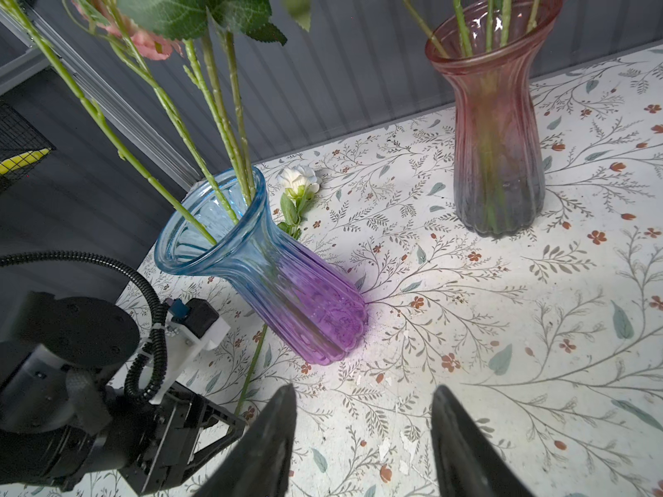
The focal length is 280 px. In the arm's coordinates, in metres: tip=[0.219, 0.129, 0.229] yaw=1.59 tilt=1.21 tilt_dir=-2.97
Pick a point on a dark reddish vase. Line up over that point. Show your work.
Dark reddish vase: at (498, 182)
Going straight down, the gripper lands at: (455, 461)
Gap right in the image ≈ 0.103 m
Gap up in the image ≈ 0.208 m
Image right, in the arm's axes = (cos(yaw), sin(yaw)) = (cos(1.59), sin(1.59)) = (-0.019, 1.000)
Image up, in the arm's axes = (-sin(yaw), cos(yaw)) = (-1.000, -0.019)
Move = gap right × image right + gap up × image up = 0.103 × (-0.019, 1.000) + 0.208 × (-1.000, -0.019) = (-0.210, 0.099) m
Goal = tip + move = (0.219, 0.129) + (-0.210, 0.099) = (0.009, 0.228) m
Distance to move = √((-0.210)² + 0.099²) = 0.232 m
Lined up before the move (within 0.02 m)? 0.232 ≥ 0.02, so no
